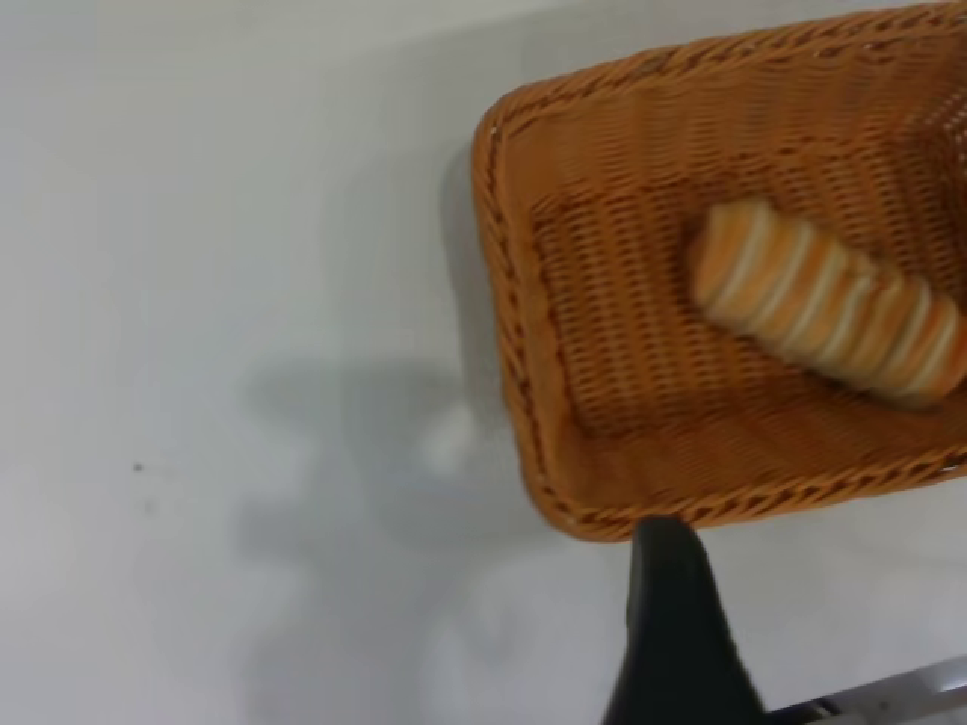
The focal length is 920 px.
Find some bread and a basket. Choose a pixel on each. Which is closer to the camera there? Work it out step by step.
Bread: at (822, 304), depth ~ 44.4 cm
Basket: at (511, 331), depth ~ 39.8 cm
Compare the depths: 39.8 < 44.4
Closer: basket
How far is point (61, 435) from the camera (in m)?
0.47
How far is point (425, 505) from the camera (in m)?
0.49
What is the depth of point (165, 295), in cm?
47.8
